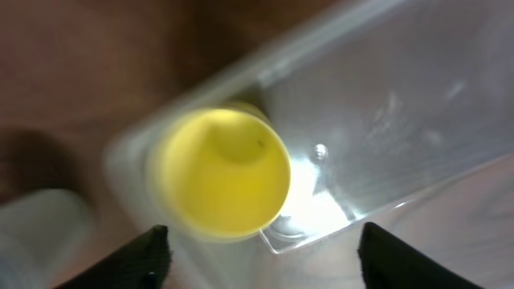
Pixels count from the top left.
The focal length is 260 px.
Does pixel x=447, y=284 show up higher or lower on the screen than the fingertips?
Lower.
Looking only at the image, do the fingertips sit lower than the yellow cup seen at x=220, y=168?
Yes.
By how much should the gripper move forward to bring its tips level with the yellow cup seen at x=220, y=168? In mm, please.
117 millimetres.
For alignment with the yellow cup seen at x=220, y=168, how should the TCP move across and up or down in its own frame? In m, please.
Left 0.032 metres; down 0.042 metres.
